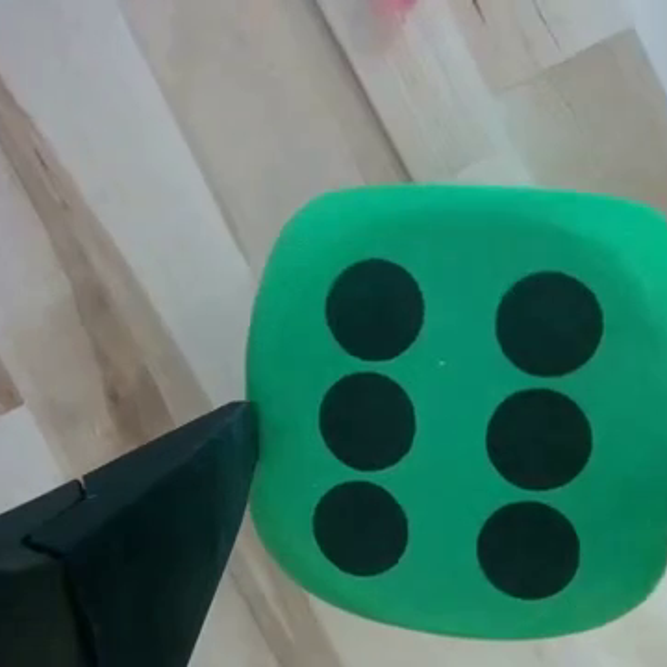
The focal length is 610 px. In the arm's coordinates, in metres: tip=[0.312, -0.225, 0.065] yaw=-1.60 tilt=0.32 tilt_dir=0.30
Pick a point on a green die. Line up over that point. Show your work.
Green die: at (475, 345)
Going straight down, the gripper lands at: (482, 434)
Gap right in the image ~ -0.001 m
Gap up in the image ~ 0.017 m
Image right, in the arm's axes = (cos(yaw), sin(yaw)) = (cos(-1.60), sin(-1.60)) = (-0.029, -1.000)
Image up, in the arm's axes = (-sin(yaw), cos(yaw)) = (1.000, -0.029)
Move = gap right * image right + gap up * image up = -0.001 * (-0.029, -1.000) + 0.017 * (1.000, -0.029) = (0.017, 0.001) m
New position = tip + move = (0.312, -0.225) + (0.017, 0.001) = (0.329, -0.224) m
Length of the move = sqrt(0.017**2 + 0.001**2) = 0.017 m
Already lined up (within 0.02 m)? 0.017 < 0.02, so yes
